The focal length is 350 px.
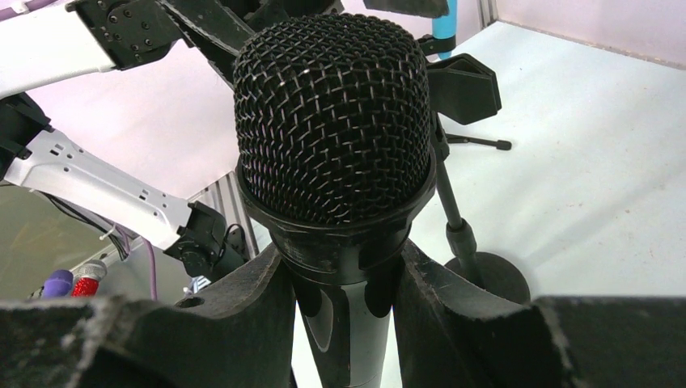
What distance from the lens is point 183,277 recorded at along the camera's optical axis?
65.4 centimetres

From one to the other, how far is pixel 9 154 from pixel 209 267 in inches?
10.34

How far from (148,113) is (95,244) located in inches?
13.41

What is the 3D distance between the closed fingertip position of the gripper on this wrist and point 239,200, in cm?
64.0

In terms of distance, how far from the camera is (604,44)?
621 millimetres

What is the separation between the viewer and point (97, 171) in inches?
17.19

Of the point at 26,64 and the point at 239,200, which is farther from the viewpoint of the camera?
the point at 239,200

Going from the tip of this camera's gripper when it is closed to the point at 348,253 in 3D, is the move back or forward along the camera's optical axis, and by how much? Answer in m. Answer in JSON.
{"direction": "back", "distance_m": 0.065}

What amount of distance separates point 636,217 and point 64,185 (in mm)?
676

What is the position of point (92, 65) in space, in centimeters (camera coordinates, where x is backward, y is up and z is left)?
(-29.8, 11.2, 21.9)

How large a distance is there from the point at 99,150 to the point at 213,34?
2.225 ft

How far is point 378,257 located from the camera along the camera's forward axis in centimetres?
9.0

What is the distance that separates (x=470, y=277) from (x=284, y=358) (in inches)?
12.75

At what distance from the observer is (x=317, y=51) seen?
0.06 meters

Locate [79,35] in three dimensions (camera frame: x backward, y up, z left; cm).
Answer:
(-28.0, 13.0, 21.6)

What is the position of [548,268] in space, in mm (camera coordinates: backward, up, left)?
(-405, -86, -238)

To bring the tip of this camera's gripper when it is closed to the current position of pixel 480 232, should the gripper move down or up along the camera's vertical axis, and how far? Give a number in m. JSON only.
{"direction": "down", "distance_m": 0.033}

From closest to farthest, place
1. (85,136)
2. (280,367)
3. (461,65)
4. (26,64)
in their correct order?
(280,367) → (461,65) → (26,64) → (85,136)

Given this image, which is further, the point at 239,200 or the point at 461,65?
the point at 239,200

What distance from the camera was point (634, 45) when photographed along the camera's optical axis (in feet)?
1.90

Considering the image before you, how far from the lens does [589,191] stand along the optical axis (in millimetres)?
446

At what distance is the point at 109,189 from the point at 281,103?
1.556 ft

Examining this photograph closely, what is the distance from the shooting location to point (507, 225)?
1.513 feet

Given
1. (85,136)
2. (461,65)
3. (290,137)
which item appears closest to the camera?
(290,137)

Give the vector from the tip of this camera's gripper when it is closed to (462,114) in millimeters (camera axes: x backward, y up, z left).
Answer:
(-47, 63, -66)

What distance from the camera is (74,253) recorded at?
785mm

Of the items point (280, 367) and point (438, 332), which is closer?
point (438, 332)
